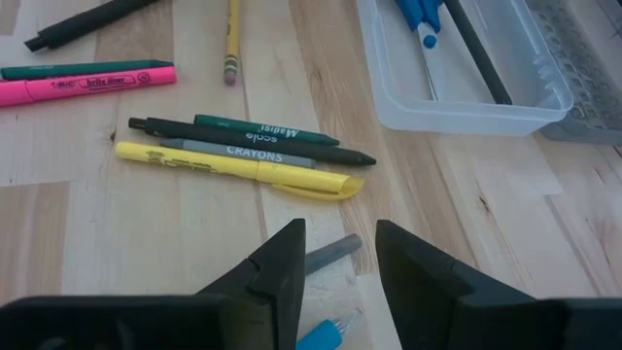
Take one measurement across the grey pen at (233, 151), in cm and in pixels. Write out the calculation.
Actual size ≈ 8.8 cm
Opposite edges: (160, 141), (315, 163)
Apparent size = √((315 − 160)² + (163 − 141)²) = 157 px
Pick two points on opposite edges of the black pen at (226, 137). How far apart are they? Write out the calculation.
Actual size ≈ 14.4 cm
Opposite edges: (128, 122), (375, 160)
Apparent size = √((375 − 128)² + (160 − 122)²) = 250 px
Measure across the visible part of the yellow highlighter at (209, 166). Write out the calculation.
Actual size ≈ 13.2 cm
Opposite edges: (116, 151), (357, 191)
Apparent size = √((357 − 116)² + (191 − 151)²) = 244 px
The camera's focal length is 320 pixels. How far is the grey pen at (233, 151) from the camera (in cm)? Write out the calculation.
Depth = focal length × actual size / apparent size = 320 × 8.8 / 157 = 17.9 cm
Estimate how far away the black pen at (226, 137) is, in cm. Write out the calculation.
Depth = focal length × actual size / apparent size = 320 × 14.4 / 250 = 18.4 cm
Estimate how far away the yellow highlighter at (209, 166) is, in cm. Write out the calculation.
Depth = focal length × actual size / apparent size = 320 × 13.2 / 244 = 17.3 cm
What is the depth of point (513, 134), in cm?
22.9
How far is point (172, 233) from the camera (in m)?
0.16
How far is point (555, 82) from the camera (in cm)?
22.1
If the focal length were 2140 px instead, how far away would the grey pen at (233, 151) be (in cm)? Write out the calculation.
Depth = focal length × actual size / apparent size = 2140 × 8.8 / 157 = 119.9 cm
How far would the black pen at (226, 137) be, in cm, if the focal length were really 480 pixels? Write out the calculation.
Depth = focal length × actual size / apparent size = 480 × 14.4 / 250 = 27.6 cm
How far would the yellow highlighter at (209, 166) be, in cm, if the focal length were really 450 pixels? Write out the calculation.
Depth = focal length × actual size / apparent size = 450 × 13.2 / 244 = 24.3 cm
